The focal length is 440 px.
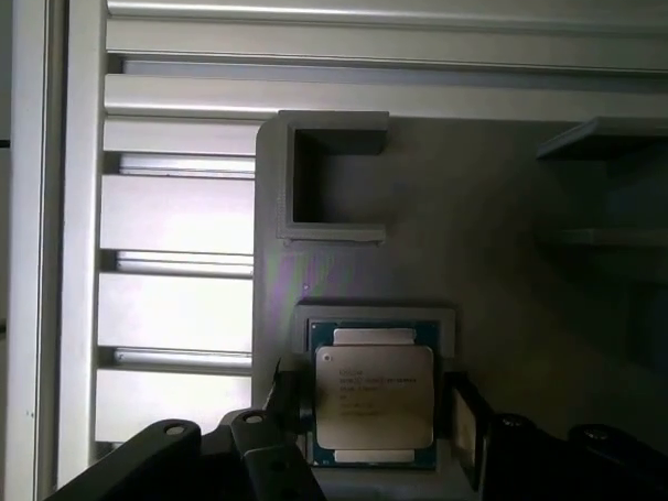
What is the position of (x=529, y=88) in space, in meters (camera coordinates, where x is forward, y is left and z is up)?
(0.172, -0.078, 0.064)

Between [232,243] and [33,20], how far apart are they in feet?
0.390

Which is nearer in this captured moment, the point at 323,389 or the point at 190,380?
the point at 323,389

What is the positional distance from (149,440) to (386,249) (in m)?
0.103

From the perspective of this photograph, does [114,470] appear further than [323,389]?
No

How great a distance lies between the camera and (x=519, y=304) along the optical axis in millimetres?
166

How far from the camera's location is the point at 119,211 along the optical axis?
0.176 m

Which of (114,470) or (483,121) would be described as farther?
(483,121)

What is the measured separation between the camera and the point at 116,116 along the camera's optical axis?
0.577 feet

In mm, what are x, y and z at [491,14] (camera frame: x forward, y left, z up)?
(170, -62, 93)

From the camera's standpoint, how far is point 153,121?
0.573 feet

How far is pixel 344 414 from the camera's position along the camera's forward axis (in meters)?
0.153

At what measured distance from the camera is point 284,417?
0.117 m

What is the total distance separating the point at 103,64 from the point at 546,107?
0.177 metres

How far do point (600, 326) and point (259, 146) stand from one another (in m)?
0.149

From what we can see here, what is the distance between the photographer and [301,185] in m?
0.144

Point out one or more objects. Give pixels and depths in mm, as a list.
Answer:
- grey fixture (448, 237): 166 mm
- cpu (373, 394): 153 mm

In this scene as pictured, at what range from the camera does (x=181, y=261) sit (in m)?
0.177
